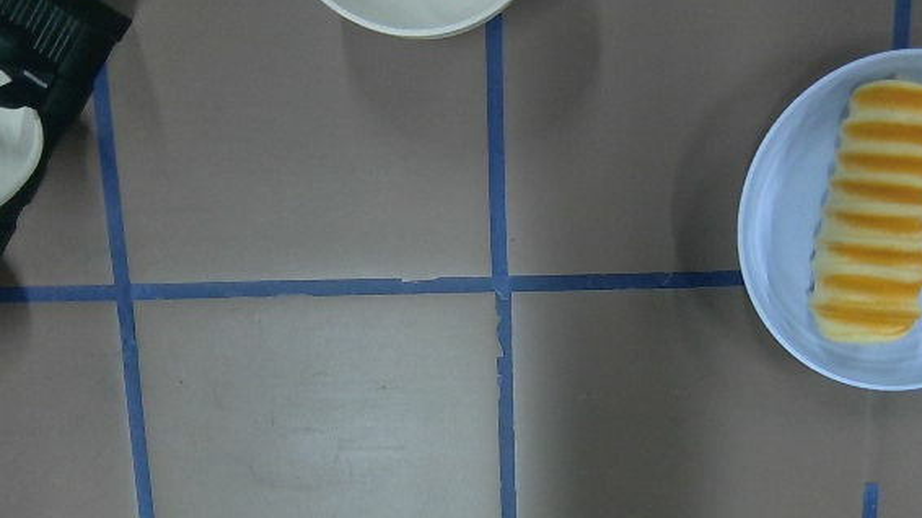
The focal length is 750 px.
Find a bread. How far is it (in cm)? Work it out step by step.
Pixel: (873, 245)
Endpoints: (854, 343), (912, 82)
Size in pixels = √((912 - 854)² + (343 - 82)²) = 267 px
True size ≈ 15.0 cm
Depth = focal length · true size / size in pixels = 750 · 15.0 / 267 = 42.1 cm
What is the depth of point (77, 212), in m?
0.471
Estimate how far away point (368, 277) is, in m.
0.478
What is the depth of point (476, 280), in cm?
47.8
